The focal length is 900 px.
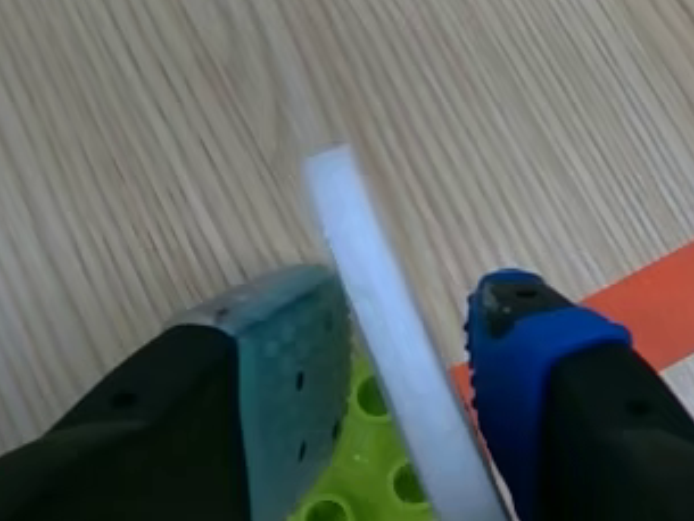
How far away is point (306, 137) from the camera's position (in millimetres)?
197

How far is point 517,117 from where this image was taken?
0.629ft

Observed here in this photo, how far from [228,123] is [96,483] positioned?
12.9 cm

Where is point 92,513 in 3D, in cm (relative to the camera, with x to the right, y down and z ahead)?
(-2.2, 2.2, 8.1)

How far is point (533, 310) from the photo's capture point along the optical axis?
103mm

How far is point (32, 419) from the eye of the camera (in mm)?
192

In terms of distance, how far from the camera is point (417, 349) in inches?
4.18

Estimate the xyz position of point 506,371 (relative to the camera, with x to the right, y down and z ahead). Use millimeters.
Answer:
(19, 13, 102)

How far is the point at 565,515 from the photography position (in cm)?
9.3

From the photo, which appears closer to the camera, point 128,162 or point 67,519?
point 67,519

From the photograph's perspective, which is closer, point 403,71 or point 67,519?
point 67,519

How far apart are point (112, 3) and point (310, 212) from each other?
0.067 meters

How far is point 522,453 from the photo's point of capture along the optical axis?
0.336ft

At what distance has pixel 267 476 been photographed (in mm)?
113

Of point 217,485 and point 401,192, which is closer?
point 217,485

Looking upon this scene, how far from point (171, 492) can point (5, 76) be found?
0.477 ft

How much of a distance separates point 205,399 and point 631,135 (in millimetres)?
125
